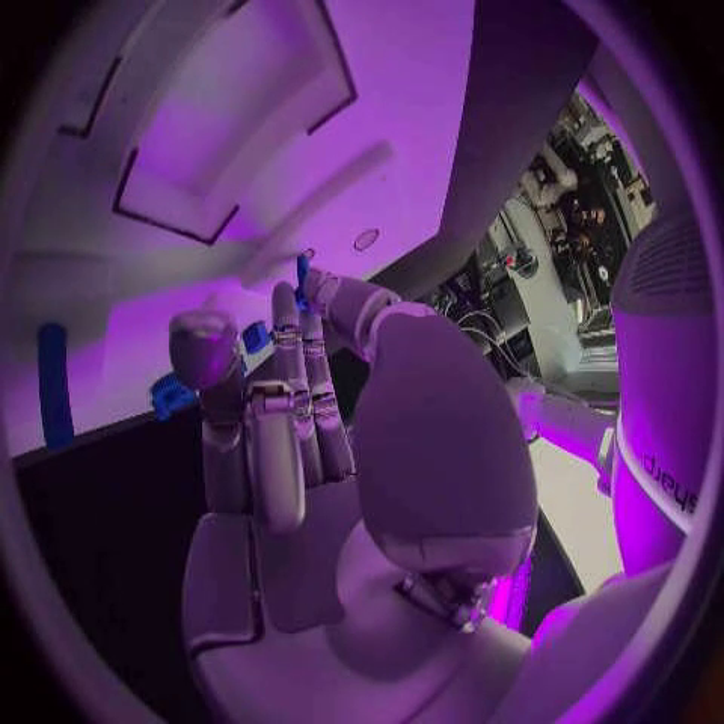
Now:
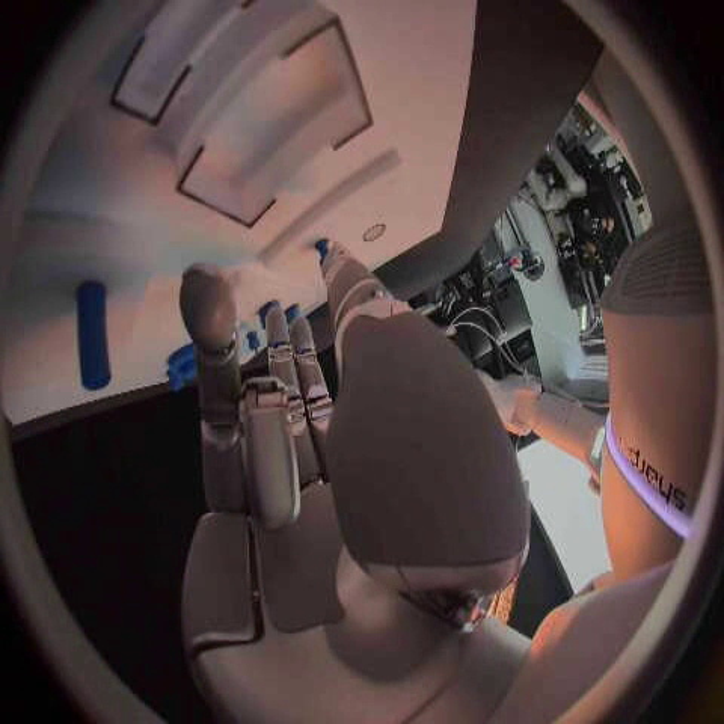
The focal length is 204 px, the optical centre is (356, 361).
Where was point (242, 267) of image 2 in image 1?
[215, 290]
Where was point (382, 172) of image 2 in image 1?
[372, 168]
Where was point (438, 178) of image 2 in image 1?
[436, 174]
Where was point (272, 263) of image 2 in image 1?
[248, 282]
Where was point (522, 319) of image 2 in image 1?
[520, 318]
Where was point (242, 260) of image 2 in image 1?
[213, 282]
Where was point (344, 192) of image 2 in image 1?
[328, 193]
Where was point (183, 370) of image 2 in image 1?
[168, 399]
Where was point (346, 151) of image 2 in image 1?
[325, 139]
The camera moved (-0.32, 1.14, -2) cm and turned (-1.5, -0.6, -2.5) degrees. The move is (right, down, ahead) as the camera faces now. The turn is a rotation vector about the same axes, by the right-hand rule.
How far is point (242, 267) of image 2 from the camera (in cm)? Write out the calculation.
Same point in image 1: (215, 290)
Lens distortion: too large to triangulate
Depth by eye ≈ 12.7 cm
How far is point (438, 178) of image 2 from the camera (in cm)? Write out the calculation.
Same point in image 1: (436, 174)
Lens distortion: too large to triangulate
Depth by eye ≈ 13.4 cm
